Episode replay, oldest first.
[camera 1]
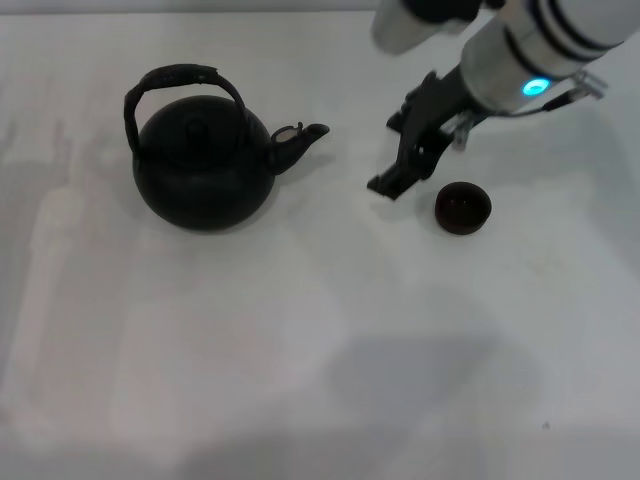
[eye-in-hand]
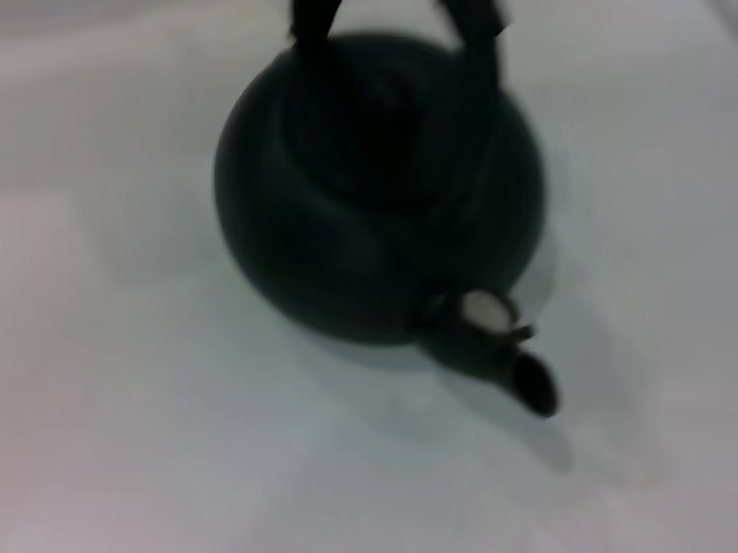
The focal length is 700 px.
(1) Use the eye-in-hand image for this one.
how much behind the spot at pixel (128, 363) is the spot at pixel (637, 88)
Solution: Approx. 0.050 metres.
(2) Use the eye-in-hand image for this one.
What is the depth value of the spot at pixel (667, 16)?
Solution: Approx. 0.339 metres.
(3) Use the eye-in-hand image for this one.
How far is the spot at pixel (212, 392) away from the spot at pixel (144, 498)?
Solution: Approx. 0.043 metres.
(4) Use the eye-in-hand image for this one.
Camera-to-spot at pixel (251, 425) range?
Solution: Approx. 0.258 metres.
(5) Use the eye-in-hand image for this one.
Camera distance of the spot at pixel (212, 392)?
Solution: Approx. 0.264 metres.
